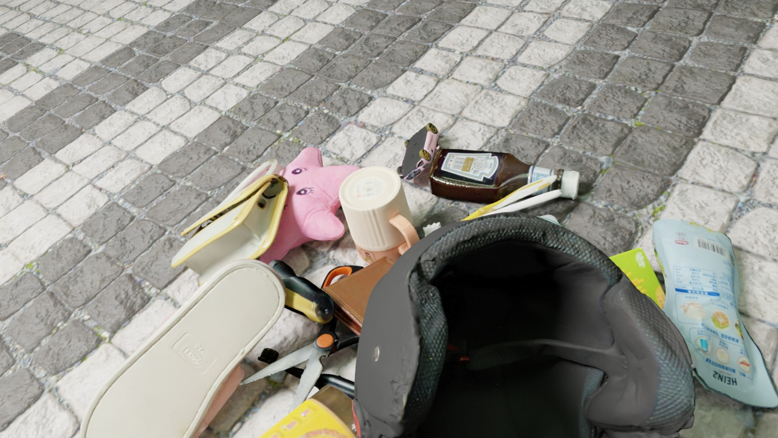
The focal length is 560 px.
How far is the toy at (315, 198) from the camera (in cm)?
78.3
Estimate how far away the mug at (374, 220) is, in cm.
69.8
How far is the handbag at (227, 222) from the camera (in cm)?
75.5
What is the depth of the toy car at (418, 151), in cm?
81.9
